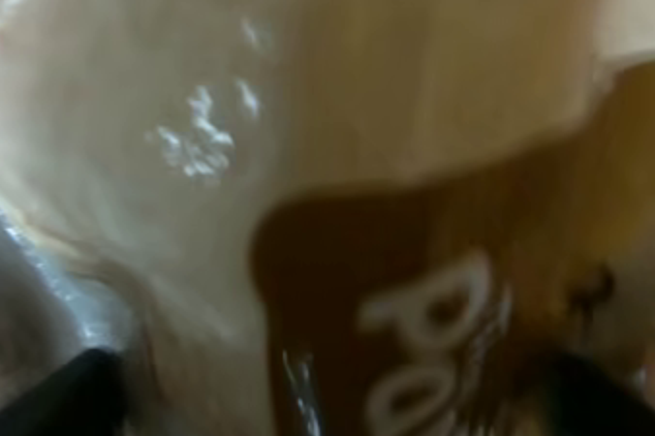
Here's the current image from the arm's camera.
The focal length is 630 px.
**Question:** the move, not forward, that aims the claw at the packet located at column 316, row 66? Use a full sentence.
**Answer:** The alignment correction needed for the packet located at column 316, row 66 in the gripper's own frame is 0 inches left and 2 inches up.

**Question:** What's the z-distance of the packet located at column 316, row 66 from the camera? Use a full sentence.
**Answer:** Looking through the camera, the packet located at column 316, row 66 is about 3 inches away.

